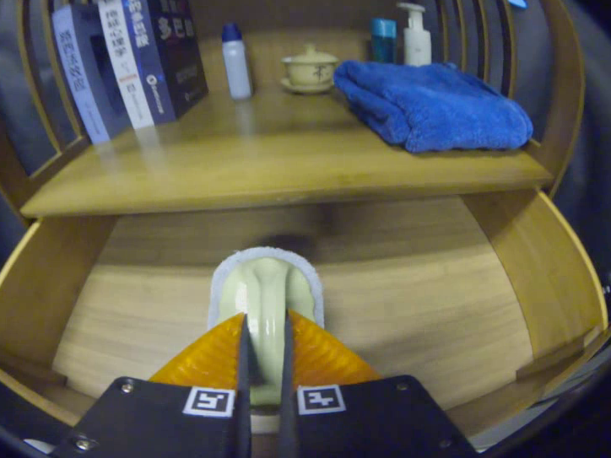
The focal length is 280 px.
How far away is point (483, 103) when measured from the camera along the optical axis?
0.19 metres

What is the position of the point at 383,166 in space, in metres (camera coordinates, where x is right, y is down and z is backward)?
(0.059, -0.052, -0.195)

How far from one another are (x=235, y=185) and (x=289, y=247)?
0.12m

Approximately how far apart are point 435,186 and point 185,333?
245 millimetres

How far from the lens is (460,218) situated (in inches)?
12.10

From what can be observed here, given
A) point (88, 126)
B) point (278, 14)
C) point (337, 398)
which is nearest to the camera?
point (337, 398)

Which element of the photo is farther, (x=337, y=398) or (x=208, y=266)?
(x=208, y=266)

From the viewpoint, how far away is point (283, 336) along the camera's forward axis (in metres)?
0.13

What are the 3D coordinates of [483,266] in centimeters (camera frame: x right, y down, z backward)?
(19.4, 4.9, -25.3)

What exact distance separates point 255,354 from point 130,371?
158 millimetres

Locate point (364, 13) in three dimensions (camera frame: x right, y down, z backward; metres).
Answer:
(0.116, -0.399, -0.312)

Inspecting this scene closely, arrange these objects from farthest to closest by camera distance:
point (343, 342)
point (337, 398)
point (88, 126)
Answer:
point (88, 126), point (343, 342), point (337, 398)

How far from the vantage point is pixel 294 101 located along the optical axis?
32.0 cm

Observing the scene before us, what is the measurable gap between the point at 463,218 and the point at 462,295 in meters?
0.12

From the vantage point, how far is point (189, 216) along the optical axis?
0.33m

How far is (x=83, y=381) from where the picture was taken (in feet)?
0.51

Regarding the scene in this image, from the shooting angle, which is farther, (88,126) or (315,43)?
(315,43)

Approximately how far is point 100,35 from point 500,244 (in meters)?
0.56

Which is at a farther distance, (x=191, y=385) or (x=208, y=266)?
(x=208, y=266)

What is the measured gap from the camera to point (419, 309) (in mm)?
227

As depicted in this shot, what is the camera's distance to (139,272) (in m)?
0.26

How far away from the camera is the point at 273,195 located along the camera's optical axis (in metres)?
0.18

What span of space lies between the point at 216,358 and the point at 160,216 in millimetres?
290
